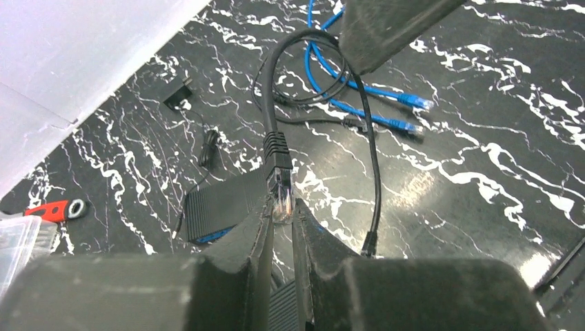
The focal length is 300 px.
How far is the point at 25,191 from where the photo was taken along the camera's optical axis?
0.567 metres

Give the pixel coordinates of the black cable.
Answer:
(376, 172)

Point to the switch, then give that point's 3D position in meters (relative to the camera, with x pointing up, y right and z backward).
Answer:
[220,207], at (-0.049, -0.085, -0.380)

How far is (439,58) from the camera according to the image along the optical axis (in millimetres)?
397

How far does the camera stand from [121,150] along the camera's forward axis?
0.525m

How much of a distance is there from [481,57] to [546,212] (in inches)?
8.09

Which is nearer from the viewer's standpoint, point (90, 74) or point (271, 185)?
point (271, 185)

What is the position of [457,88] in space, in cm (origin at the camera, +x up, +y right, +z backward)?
(10.0, 21.4, -37.1)

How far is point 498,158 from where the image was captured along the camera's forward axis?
0.322 m

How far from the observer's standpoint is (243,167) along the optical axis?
426mm

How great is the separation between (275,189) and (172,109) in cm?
45.9

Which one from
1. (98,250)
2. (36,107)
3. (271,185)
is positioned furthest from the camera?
(36,107)

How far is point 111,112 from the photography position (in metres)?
0.582

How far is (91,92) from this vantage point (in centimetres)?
60.0

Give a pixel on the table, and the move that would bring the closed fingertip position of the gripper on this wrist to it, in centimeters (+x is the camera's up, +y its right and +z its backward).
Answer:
[483, 159], offset (2.7, 22.0, -17.8)

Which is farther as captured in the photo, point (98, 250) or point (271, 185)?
point (98, 250)

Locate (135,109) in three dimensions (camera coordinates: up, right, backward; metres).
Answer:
(0.110, -0.286, -0.560)

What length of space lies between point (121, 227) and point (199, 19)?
437 millimetres

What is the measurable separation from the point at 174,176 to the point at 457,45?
1.458 feet

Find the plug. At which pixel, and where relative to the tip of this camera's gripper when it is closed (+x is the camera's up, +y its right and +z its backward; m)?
(281, 197), offset (0.006, 0.000, 0.025)

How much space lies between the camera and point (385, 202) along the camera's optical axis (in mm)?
342
